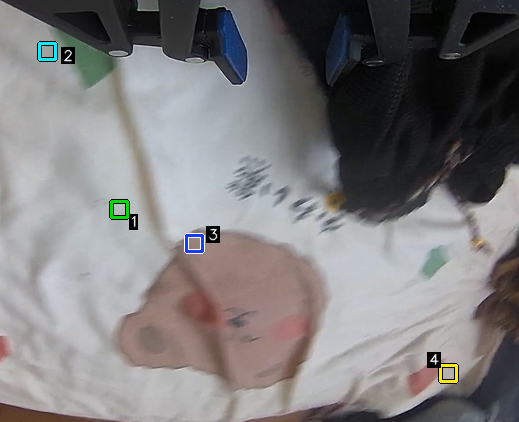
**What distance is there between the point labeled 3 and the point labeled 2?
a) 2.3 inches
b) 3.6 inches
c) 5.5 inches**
c

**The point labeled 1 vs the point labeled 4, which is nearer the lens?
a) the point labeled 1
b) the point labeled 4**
a

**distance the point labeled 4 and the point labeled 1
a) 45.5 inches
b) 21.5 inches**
b

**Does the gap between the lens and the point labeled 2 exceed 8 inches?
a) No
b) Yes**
a

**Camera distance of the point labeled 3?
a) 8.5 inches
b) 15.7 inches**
a

